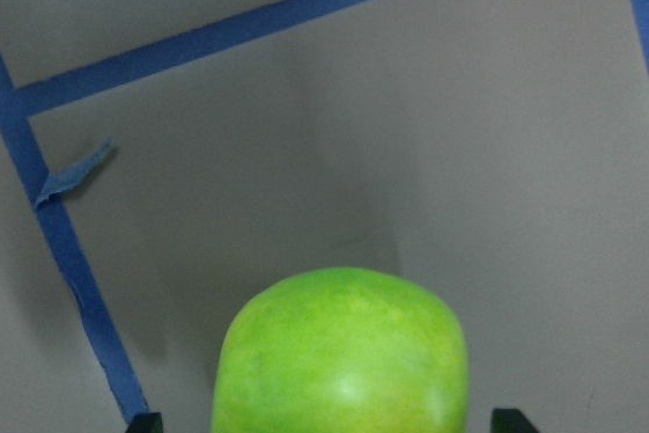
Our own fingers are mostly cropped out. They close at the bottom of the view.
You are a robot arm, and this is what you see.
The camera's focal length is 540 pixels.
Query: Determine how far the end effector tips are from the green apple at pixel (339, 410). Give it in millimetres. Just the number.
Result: 31
